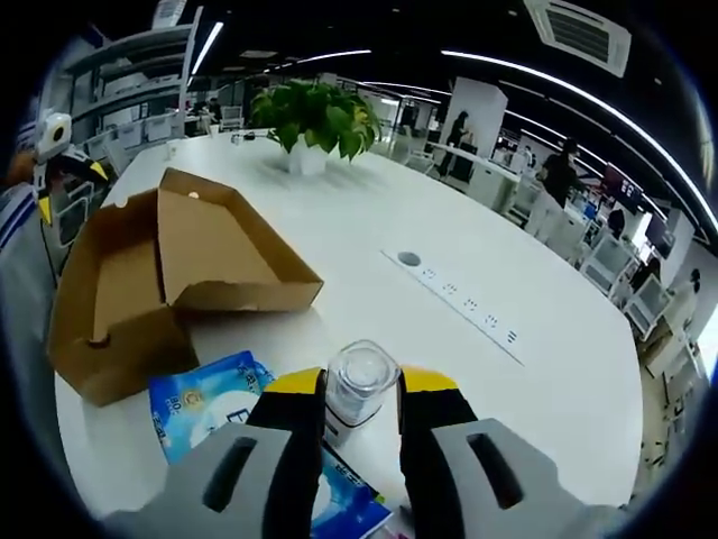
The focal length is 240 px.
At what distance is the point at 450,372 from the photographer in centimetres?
23.3

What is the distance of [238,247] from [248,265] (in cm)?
4.4

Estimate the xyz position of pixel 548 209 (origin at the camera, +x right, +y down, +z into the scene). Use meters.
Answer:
(1.951, -0.581, 1.842)

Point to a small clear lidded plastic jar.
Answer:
(360, 378)

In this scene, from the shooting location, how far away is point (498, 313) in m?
0.325

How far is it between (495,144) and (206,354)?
5985 mm

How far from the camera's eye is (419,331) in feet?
0.899

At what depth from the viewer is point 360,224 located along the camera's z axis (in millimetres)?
464

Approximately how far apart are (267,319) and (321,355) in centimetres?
7.4

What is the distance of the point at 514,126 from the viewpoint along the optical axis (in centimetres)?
436.2

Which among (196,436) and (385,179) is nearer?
(196,436)

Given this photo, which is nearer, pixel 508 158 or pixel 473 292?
pixel 473 292

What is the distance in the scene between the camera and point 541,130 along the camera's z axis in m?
3.952

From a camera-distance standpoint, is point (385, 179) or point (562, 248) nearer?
point (385, 179)

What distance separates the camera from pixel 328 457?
0.393 feet

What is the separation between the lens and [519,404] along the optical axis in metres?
0.199

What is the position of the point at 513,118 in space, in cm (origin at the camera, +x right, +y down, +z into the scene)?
(393.3, -378.0, 426.7)

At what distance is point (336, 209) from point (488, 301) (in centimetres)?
35.2

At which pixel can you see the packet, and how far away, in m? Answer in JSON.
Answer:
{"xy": [208, 407], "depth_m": 0.122}
